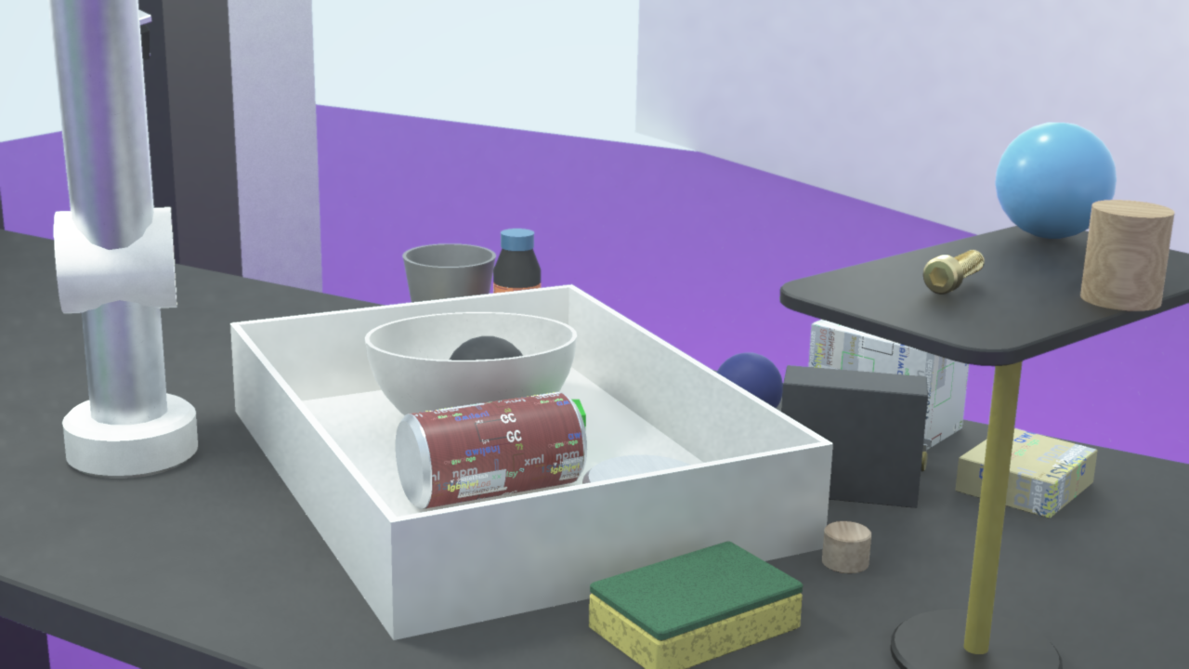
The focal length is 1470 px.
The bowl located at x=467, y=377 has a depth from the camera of 107 cm.
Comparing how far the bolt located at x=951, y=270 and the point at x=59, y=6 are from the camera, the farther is the point at x=59, y=6.
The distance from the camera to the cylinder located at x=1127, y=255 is 71 cm.
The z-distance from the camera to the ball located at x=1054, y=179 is 82 cm.
